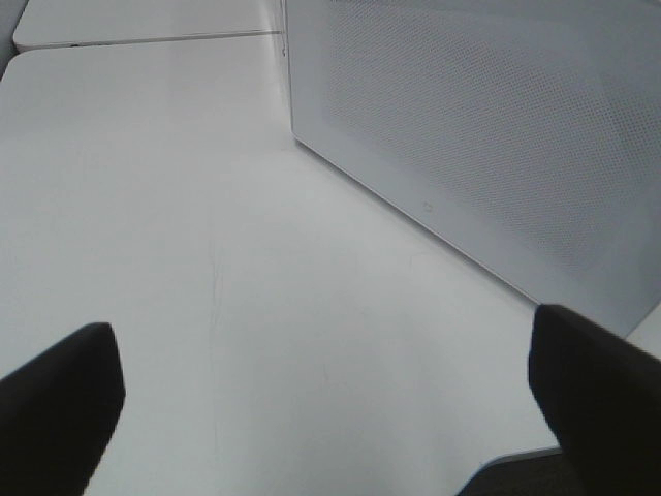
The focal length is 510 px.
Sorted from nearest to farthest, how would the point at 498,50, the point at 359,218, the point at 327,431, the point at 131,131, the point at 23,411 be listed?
1. the point at 23,411
2. the point at 498,50
3. the point at 327,431
4. the point at 359,218
5. the point at 131,131

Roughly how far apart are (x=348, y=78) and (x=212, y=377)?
25.9 centimetres

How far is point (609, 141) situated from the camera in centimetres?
28.2

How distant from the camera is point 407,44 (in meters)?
0.356

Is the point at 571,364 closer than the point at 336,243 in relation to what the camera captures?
Yes

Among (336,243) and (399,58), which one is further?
(336,243)

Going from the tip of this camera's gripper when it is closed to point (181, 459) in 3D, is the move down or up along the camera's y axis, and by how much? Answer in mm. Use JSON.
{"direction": "down", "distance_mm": 121}

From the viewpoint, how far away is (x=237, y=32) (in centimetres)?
70.3

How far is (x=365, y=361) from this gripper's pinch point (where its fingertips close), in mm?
270

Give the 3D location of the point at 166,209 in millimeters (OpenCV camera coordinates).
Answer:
(-154, -15, 486)

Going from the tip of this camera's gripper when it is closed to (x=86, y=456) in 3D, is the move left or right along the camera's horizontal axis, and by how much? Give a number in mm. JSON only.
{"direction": "left", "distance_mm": 49}

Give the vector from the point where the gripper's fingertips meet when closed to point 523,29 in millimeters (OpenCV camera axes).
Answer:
(108, -141, 166)

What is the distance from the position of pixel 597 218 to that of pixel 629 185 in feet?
0.107

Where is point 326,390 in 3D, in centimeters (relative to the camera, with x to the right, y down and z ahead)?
(-0.1, 11.8, 36.6)

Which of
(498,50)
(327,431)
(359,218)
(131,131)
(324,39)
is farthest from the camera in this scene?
(131,131)

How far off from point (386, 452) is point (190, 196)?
0.294m

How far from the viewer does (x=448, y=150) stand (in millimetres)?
380

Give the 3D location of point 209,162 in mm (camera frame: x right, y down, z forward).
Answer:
(-124, -65, 530)

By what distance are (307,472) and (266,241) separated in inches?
7.80

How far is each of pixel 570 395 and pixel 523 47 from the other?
0.239 m

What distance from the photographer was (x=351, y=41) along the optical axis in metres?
0.398

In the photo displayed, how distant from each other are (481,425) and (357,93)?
269 mm

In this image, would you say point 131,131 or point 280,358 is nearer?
point 280,358

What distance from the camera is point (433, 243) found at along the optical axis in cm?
45.5

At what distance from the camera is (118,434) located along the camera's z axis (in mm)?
347

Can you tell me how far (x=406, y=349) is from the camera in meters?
0.387

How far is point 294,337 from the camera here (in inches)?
15.52
